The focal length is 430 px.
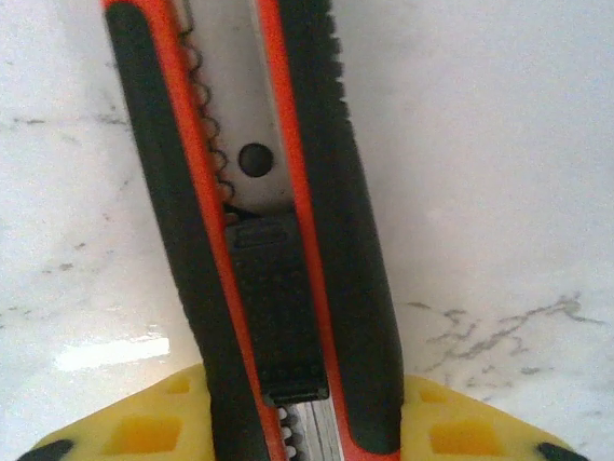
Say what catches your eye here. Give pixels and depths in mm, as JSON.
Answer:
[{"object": "orange-and-black utility knife", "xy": [273, 243], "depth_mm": 68}]

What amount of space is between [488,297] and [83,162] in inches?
3.26

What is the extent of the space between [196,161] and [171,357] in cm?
4.8

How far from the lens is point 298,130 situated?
63 mm

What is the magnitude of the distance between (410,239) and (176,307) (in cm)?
4.9

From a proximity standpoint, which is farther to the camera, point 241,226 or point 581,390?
point 581,390

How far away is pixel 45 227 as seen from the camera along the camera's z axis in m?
0.08

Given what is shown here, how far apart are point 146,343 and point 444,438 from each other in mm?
62

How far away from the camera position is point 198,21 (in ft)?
0.22

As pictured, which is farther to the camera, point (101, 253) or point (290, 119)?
point (101, 253)

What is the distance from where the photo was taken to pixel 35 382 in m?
0.09

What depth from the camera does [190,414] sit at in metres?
0.07

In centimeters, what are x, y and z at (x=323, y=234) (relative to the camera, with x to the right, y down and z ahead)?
(0.3, 0.1, 6.7)

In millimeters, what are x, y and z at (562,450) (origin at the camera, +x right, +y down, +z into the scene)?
(37, 32, 61)

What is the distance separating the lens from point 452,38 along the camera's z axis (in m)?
0.07

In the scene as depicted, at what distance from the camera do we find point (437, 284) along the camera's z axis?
0.09 m

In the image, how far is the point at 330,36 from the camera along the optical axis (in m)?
0.06
